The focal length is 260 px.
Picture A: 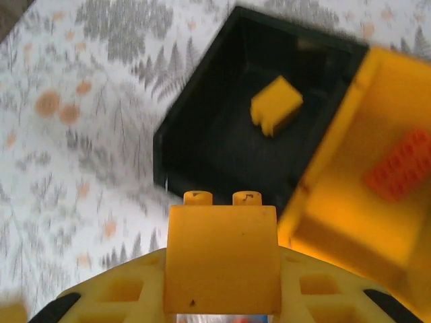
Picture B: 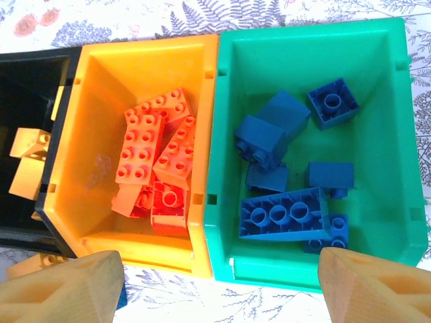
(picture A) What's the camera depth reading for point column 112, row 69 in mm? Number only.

341

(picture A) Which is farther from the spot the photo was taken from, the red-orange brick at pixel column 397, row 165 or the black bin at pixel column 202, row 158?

black bin

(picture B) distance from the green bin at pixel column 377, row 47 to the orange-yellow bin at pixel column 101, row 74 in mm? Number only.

218

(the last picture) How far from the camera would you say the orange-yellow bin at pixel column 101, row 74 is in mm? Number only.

230

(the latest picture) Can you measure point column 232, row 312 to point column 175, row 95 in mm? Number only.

202

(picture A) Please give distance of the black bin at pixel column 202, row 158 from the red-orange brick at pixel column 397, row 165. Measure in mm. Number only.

183

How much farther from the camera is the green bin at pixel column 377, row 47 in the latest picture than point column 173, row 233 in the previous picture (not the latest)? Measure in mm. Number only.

103

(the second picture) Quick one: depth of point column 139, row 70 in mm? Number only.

234

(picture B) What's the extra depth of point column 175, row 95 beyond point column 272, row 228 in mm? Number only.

59

